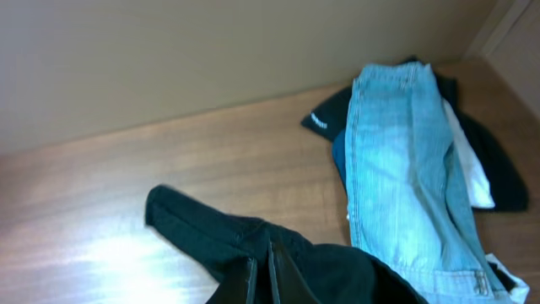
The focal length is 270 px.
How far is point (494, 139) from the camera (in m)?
0.56
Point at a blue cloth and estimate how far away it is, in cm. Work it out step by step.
Position in the image: (411, 219)
Edges: (349, 214), (462, 175)
Apparent size = √((462 - 349)² + (214 - 175)²) = 120 px
Actual size ≈ 21.8 cm
Depth = focal length · actual size / apparent size = 270 · 21.8 / 120 = 49.0 cm
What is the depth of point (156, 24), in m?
0.56
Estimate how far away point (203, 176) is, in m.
0.67
